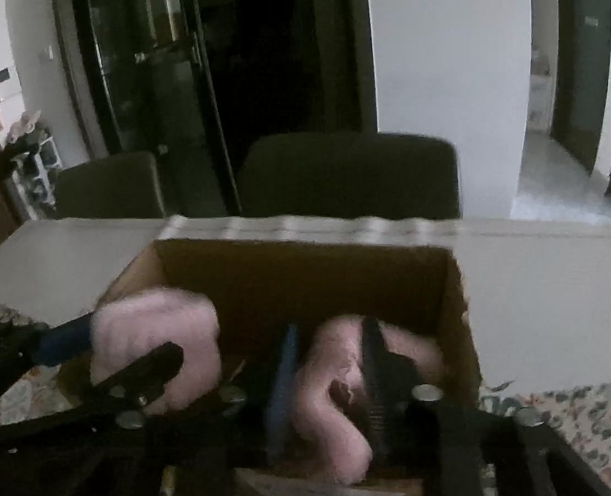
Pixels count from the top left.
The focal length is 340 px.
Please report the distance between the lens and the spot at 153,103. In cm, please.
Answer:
149.8
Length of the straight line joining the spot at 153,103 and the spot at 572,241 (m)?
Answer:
1.769
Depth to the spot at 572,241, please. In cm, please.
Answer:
39.8
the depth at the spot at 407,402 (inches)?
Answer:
3.1
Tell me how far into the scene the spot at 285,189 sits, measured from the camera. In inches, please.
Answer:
22.4
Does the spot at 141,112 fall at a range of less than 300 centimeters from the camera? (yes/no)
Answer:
Yes.
